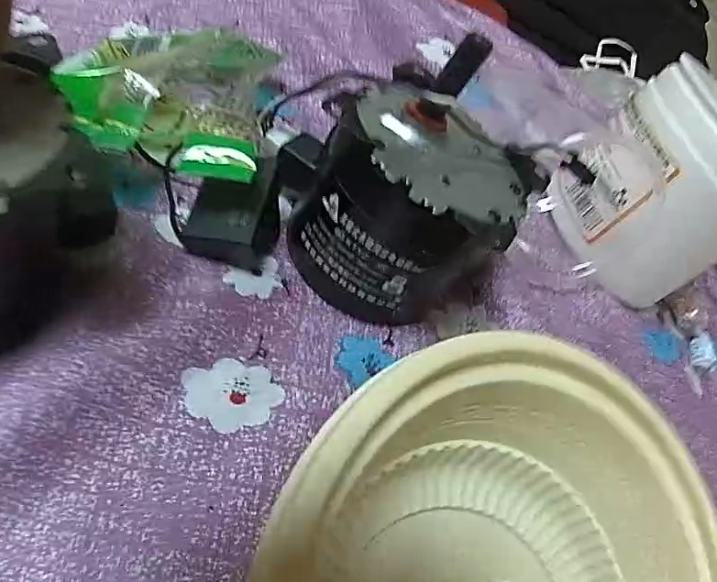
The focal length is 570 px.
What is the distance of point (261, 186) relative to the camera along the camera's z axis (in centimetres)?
16.0

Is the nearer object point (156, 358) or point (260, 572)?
point (260, 572)

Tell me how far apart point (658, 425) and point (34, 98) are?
183 mm

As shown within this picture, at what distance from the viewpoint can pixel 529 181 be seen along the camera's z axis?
0.550ft

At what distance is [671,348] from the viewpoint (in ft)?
0.879

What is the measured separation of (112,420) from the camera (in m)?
0.123

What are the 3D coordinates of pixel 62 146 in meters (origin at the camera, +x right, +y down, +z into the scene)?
(-0.057, -0.032, 0.101)

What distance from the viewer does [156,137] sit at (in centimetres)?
15.1

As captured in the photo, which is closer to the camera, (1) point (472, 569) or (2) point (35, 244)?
(2) point (35, 244)

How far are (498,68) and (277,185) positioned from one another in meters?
0.219

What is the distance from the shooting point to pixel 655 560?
0.138 metres

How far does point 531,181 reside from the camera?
0.168m

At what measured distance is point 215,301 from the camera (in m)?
0.156

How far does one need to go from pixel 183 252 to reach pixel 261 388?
0.047 m

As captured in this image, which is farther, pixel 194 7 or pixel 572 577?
pixel 194 7

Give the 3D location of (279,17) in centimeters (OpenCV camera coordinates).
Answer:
(-3.3, -13.8, 25.5)

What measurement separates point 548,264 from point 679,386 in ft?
0.330

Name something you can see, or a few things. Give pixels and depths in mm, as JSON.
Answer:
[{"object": "purple flowered tablecloth", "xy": [92, 477], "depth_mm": 113}, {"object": "white jar", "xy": [669, 183], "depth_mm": 212}, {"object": "cream plastic bowl", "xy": [486, 550], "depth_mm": 146}]
